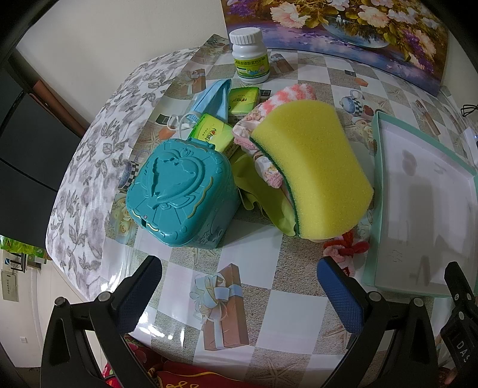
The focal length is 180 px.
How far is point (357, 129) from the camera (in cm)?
21.2
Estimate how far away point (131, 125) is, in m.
0.314
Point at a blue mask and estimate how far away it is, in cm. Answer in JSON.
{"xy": [214, 98], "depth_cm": 21.9}
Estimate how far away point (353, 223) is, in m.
0.113
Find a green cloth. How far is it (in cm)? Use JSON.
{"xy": [263, 191], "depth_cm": 19.7}
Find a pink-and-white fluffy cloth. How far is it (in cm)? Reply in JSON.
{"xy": [287, 95], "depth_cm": 15.3}
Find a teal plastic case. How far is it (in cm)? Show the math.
Pixel: (179, 194)
Edge pixels: (158, 240), (214, 149)
Apparent span = sqrt((214 - 158)^2 + (240 - 149)^2) = 107 px
Actual span ≈ 8.1 cm
Depth = focal length * actual span / apparent span = 180 * 8.1 / 107 = 13.6 cm
